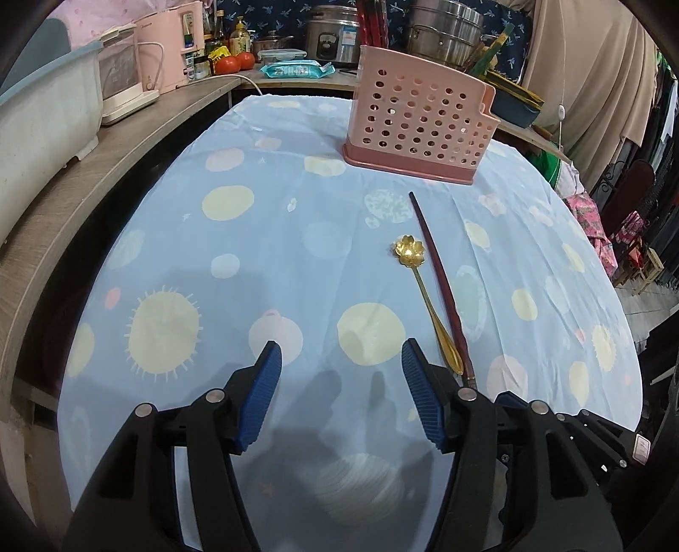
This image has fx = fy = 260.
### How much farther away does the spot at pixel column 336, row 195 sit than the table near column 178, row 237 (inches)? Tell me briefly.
The gap is 2.1 inches.

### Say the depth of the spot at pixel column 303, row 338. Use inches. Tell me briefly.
6.4 inches or so.

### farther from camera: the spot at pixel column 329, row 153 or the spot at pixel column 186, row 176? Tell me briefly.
That would be the spot at pixel column 329, row 153.

